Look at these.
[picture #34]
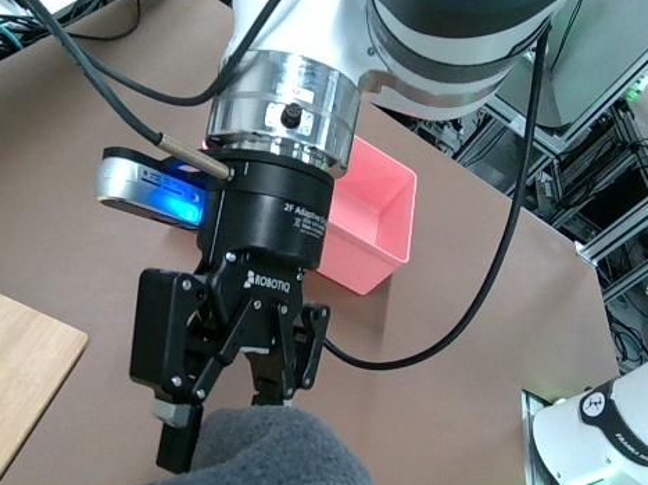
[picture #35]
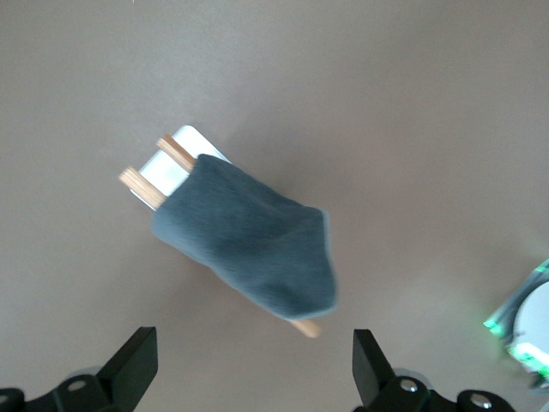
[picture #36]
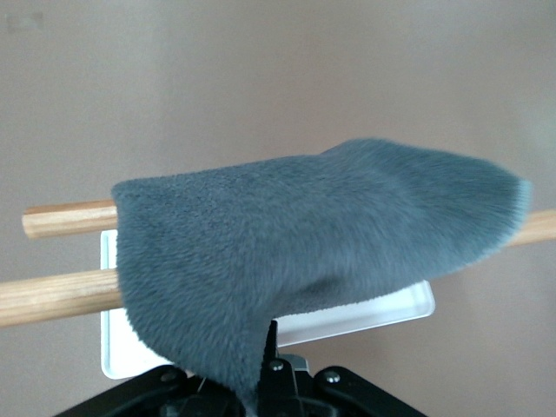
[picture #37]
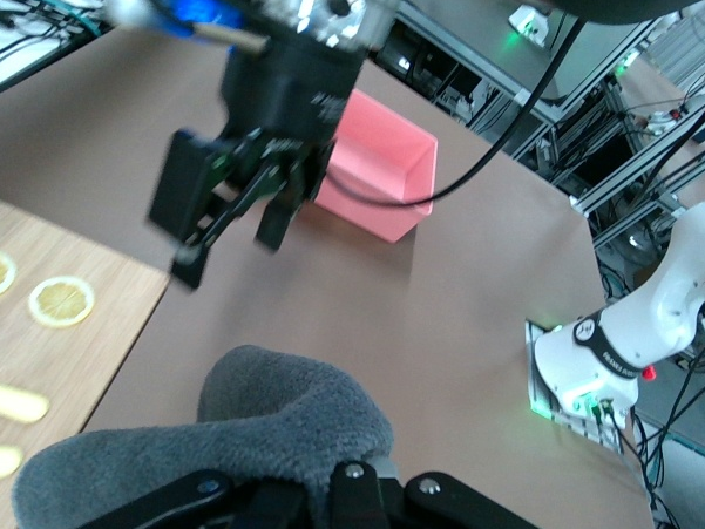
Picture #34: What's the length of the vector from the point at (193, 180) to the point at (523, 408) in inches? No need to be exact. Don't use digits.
Thirty inches

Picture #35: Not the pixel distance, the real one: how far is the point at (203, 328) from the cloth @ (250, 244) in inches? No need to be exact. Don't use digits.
Eight inches

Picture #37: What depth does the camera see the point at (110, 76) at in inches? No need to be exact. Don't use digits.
Twenty-nine inches

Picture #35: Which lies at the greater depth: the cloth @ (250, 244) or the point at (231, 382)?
The point at (231, 382)

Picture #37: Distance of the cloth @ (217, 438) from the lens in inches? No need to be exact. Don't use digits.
Five inches

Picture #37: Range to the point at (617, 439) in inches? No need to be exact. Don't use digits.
Thirty-four inches

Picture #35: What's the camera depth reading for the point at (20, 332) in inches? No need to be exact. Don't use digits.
Fifteen inches

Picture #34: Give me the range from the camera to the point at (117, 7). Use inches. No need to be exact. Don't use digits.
Forty inches

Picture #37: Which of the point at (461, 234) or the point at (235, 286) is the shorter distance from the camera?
The point at (235, 286)

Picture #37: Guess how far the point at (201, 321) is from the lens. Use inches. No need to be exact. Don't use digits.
Twenty-three inches

